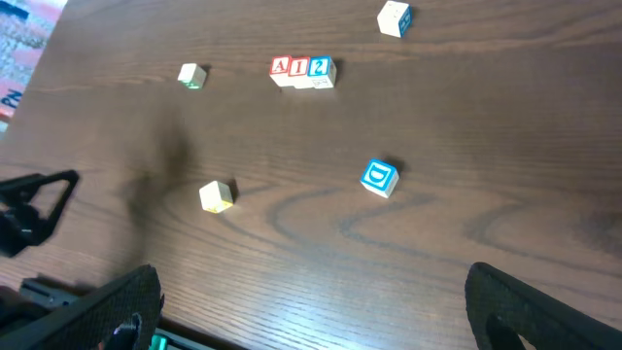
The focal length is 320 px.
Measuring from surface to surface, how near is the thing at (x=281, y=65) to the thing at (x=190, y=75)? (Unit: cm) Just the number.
14.9

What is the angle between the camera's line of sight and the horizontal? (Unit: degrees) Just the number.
61

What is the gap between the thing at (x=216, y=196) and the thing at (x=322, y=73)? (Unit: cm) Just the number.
18.2

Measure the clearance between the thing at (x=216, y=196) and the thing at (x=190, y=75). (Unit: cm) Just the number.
19.7

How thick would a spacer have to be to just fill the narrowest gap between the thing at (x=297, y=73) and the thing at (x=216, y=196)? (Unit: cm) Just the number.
16.8

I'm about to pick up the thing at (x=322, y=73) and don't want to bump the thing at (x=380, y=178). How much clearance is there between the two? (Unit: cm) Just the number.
13.5

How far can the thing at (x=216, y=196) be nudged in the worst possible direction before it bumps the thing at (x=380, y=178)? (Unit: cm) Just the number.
18.6

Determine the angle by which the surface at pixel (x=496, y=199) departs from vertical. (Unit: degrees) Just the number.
90

